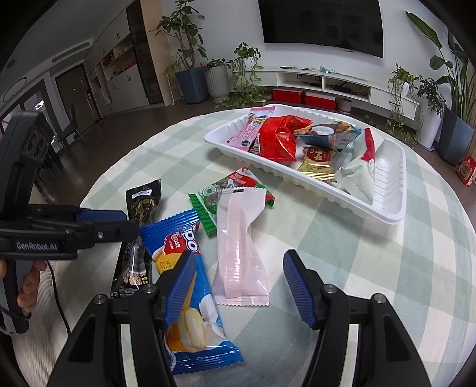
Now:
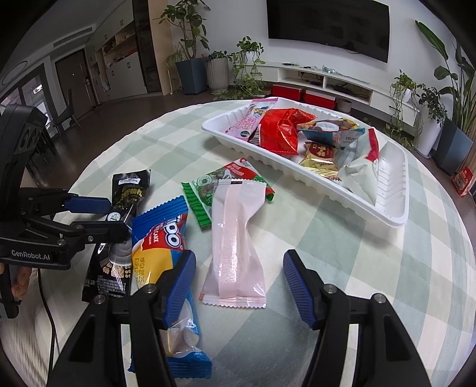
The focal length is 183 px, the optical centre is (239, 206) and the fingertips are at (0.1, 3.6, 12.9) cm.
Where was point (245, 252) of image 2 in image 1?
[247, 254]
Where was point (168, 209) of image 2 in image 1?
[180, 219]
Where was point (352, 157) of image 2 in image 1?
[350, 158]
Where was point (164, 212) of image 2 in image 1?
[177, 221]
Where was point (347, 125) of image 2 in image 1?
[341, 127]
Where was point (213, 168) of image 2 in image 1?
[217, 179]
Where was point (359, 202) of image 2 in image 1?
[356, 202]
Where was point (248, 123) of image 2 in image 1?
[248, 132]
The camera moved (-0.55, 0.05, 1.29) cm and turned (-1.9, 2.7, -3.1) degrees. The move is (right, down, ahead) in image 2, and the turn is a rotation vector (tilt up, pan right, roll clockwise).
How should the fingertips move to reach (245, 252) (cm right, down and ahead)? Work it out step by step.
Match in image 1: (247, 254)
Lens distortion: small
Corrected for the turn = (247, 254) rotated by (1.9, -2.7, 3.1) degrees = (236, 248)
Disparity in x = 236 - 245 = -9 px, too small to triangulate
Depth ≈ 12.4 cm
Right of the camera = (x - centre x) * depth / focal length = (245 - 239) * 12.4 / 183 = 0.4 cm
Down from the camera = (y - centre y) * depth / focal length = (252 - 206) * 12.4 / 183 = 3.1 cm
Offset = (right, down, depth) - fingertips = (0.4, 3.1, 12.4) - (0.1, 3.6, 12.9) = (0.3, -0.5, -0.5) cm
Between the fingers? yes
